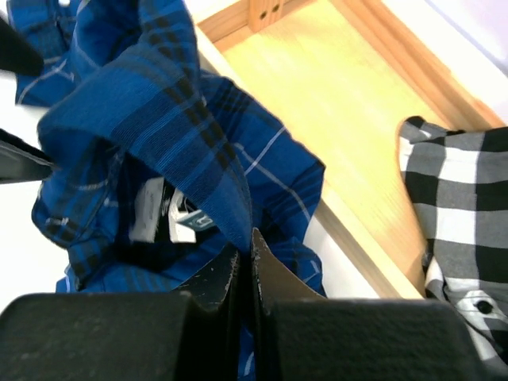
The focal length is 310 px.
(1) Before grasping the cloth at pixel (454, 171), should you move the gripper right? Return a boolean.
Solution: true
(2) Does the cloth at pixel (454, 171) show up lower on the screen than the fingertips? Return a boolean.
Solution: false
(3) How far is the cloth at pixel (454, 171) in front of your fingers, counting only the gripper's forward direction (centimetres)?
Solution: approximately 17.1 centimeters
